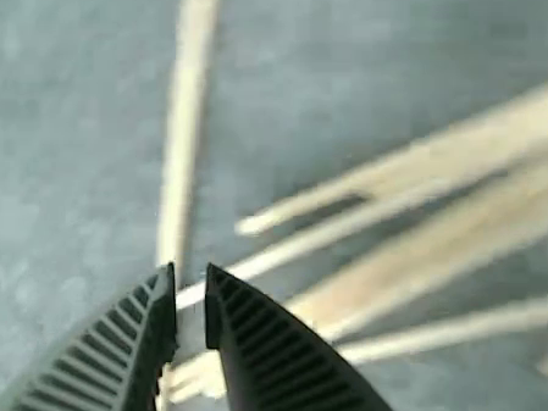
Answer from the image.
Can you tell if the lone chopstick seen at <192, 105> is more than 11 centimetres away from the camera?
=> yes
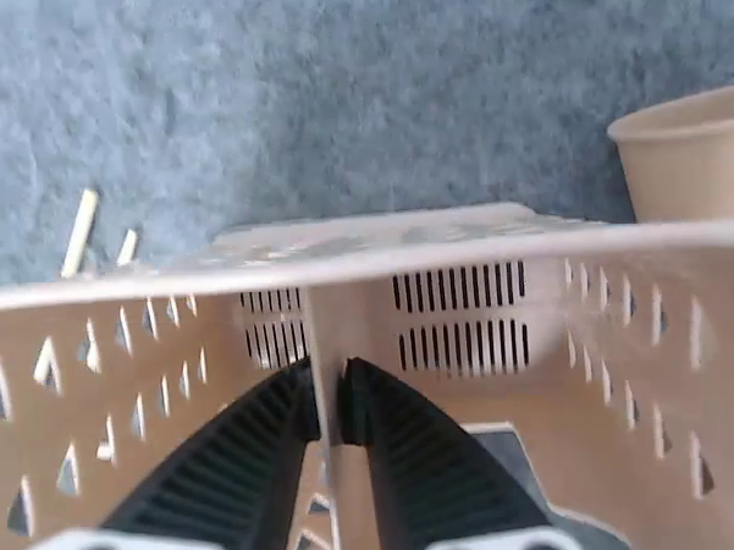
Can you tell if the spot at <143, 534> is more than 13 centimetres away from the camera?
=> no
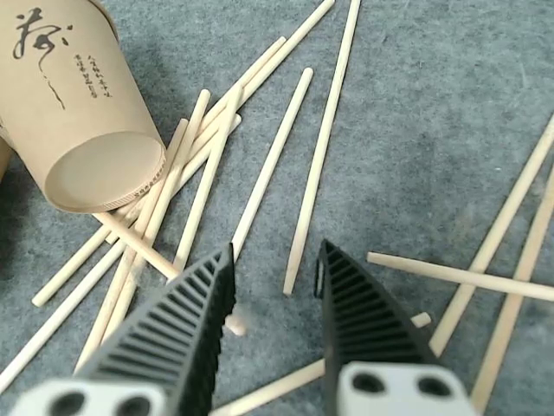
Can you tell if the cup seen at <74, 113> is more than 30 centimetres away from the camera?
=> no
